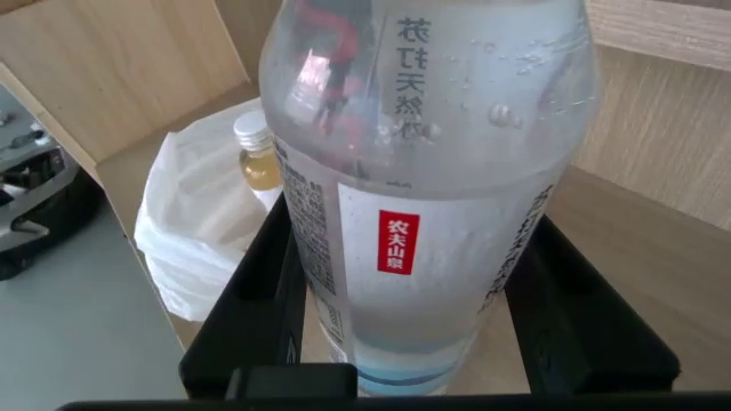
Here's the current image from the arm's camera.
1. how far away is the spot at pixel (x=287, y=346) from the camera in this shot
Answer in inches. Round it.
3 inches, roughly.
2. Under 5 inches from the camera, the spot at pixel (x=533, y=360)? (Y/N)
Y.
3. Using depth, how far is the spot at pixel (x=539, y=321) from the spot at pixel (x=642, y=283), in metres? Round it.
~0.39 metres
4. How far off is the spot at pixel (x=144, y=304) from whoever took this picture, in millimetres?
Depth: 1393 millimetres.
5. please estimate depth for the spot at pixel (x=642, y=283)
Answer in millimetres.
It's about 382 millimetres away.
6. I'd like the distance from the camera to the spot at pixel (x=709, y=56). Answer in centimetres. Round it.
I'd say 18 centimetres.
